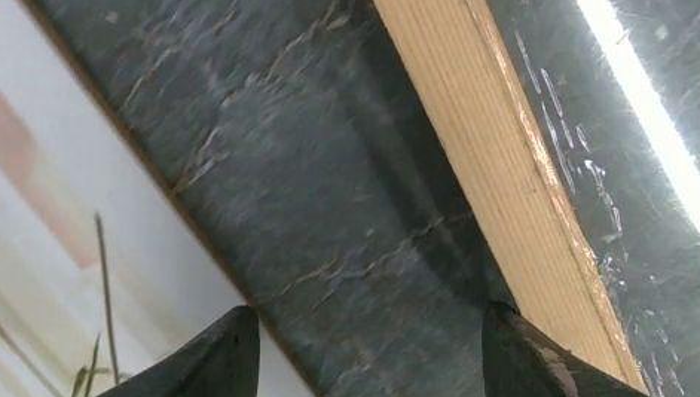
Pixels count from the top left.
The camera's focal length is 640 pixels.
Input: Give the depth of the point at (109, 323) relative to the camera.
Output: 0.157 m
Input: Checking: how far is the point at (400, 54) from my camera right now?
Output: 0.125 m
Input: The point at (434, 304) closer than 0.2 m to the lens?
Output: yes
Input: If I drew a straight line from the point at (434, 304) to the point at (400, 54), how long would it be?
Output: 0.060 m
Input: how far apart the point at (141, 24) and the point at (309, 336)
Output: 0.080 m
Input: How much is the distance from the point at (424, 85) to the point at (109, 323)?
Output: 0.095 m
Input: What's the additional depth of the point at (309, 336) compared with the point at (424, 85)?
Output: 0.031 m
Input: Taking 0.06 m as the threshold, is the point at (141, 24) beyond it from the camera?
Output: yes
